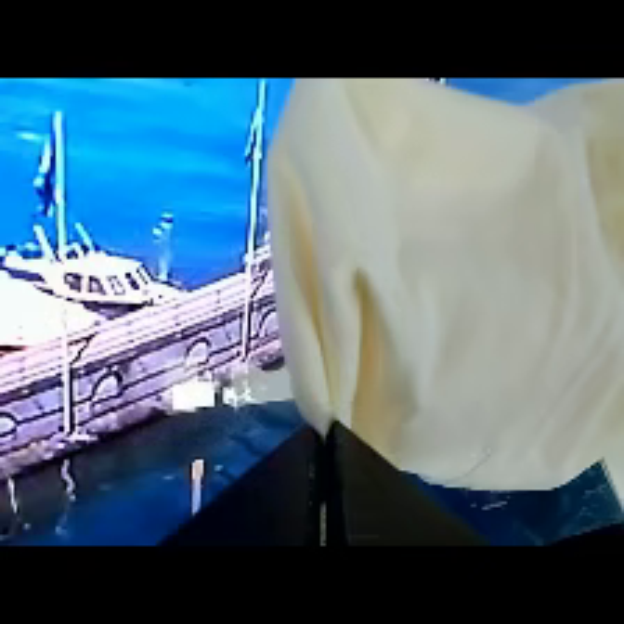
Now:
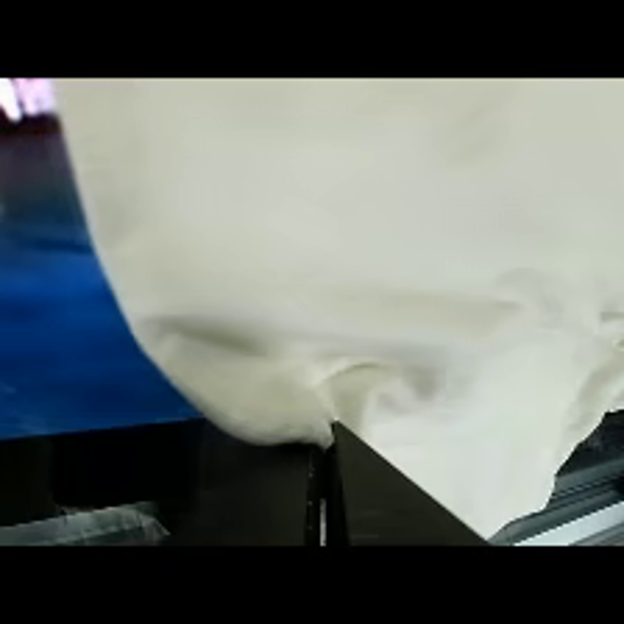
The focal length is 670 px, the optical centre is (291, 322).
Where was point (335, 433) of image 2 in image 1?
on the gripper
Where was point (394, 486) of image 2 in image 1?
on the gripper
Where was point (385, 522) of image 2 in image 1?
on the gripper
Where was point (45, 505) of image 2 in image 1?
on the gripper
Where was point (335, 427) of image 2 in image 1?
on the gripper
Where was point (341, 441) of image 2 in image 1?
on the gripper
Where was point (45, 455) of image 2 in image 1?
on the gripper
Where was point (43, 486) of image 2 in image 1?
on the gripper
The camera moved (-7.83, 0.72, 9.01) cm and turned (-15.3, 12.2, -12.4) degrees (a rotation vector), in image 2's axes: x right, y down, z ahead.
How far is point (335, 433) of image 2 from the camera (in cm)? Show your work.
Match in image 1: it moves with the camera, so can't triangulate
Depth by eye: about 15.1 cm
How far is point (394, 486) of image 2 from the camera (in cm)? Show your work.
Match in image 1: it moves with the camera, so can't triangulate
Depth by eye: about 12.4 cm
